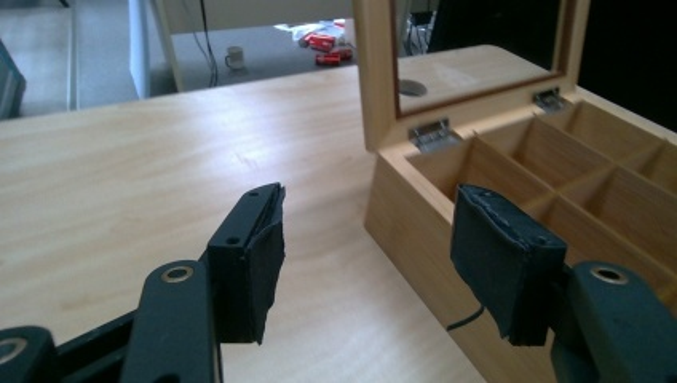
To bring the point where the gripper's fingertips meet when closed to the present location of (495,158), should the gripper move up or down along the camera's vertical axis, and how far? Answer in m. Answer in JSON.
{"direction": "up", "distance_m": 0.030}

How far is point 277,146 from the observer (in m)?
0.345

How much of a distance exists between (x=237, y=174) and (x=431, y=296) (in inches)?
7.58

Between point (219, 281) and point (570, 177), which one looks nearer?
point (219, 281)

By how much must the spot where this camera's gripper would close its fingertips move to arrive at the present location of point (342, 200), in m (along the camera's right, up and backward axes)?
(-0.006, 0.000, -0.182)

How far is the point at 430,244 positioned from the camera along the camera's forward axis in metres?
0.206

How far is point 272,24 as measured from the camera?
1.563 m

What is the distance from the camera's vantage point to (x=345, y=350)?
20.5 cm

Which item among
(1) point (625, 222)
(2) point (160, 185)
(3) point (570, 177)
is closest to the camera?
(1) point (625, 222)

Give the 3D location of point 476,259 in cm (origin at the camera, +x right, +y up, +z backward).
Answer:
(3.5, -1.7, -8.8)

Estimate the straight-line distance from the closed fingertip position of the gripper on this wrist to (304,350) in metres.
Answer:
0.128

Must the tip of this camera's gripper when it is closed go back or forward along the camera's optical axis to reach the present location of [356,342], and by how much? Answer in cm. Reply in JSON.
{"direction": "forward", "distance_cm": 9.5}

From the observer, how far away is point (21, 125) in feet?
1.115

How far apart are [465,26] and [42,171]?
59.95 inches

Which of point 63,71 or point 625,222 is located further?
point 63,71

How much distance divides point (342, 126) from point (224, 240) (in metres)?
0.320

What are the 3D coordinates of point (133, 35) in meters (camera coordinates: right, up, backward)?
(-0.921, 0.699, -1.542)

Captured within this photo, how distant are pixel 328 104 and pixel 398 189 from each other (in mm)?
225

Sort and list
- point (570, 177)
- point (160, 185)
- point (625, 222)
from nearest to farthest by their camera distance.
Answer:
point (625, 222) < point (570, 177) < point (160, 185)

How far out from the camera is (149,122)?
359 mm

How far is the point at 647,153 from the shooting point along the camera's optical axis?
265 millimetres

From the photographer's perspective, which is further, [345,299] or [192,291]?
[345,299]

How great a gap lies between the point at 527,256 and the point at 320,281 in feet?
0.598

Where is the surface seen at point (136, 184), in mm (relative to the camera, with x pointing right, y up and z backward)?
(-171, 6, -292)

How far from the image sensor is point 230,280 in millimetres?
71

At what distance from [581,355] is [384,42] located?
18.9 cm

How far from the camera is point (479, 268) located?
8.6 cm
